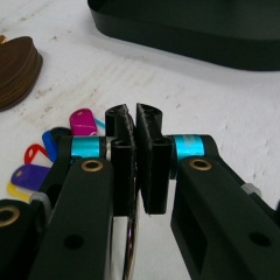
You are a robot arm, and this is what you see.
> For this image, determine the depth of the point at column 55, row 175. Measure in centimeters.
8.1 centimeters
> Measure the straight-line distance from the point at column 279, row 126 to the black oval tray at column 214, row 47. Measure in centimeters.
8.7 centimeters
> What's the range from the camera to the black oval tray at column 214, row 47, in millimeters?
226 millimeters
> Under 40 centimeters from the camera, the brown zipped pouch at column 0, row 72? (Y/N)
Y
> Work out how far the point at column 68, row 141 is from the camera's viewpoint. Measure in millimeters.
94 millimeters
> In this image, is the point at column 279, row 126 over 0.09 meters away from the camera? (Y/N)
Y
